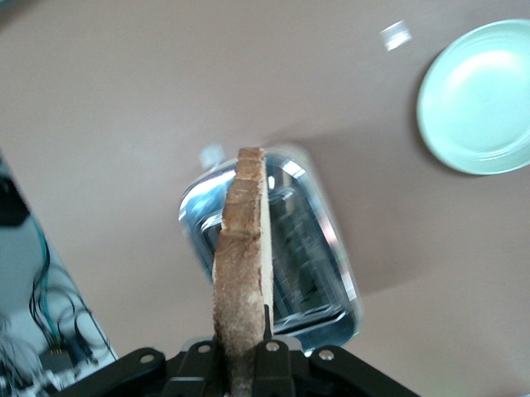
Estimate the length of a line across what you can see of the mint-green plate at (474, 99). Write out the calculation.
Real span ≈ 19.1 cm
Edges: (473, 31), (473, 173)
Span in the image = 173 - 31 = 142 px
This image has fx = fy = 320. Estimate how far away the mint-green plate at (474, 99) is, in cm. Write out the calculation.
Depth = focal length · real span / span in the image = 320 · 19.1 / 142 = 43.0 cm
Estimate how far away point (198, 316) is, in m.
0.60
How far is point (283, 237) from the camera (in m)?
0.35
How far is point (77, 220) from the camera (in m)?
0.58
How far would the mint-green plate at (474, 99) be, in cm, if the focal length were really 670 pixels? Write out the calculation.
Depth = focal length · real span / span in the image = 670 · 19.1 / 142 = 90.1 cm
